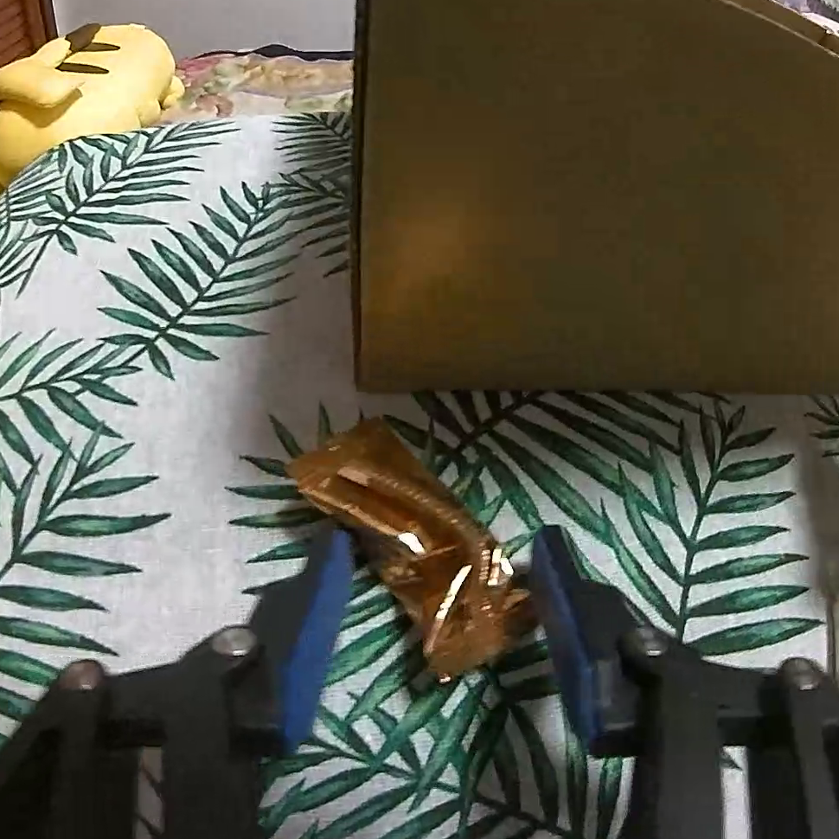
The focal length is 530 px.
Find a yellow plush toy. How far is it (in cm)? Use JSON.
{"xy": [97, 80], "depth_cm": 56.8}
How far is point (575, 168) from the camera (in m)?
0.096
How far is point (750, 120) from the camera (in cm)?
8.4
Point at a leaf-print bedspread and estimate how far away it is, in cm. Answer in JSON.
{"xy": [112, 380], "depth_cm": 14.8}
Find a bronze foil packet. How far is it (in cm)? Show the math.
Location: (448, 571)
Edges: (376, 571), (464, 508)
Size in pixels = √((464 - 376)² + (571 - 508)²) = 108 px
Real size ≈ 2.6 cm
Depth = focal length × real size / size in pixels = 530 × 2.6 / 108 = 12.8 cm
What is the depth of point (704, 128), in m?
0.087
